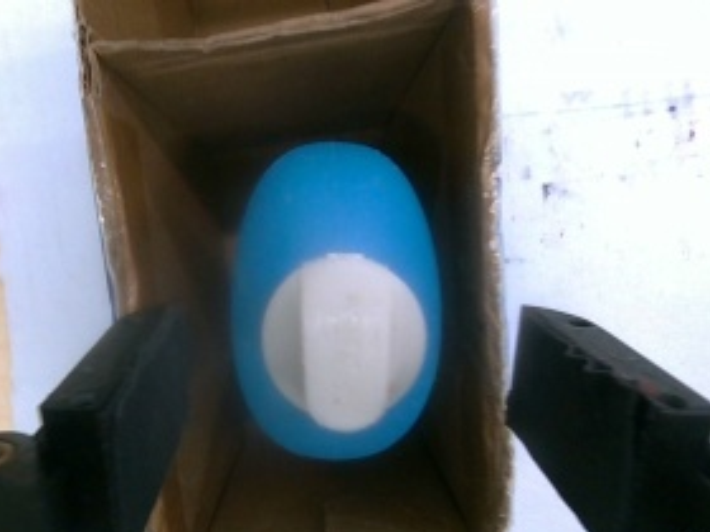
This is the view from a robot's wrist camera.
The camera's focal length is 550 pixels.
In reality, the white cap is 0.032 m wide.
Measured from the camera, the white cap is 0.102 m away.
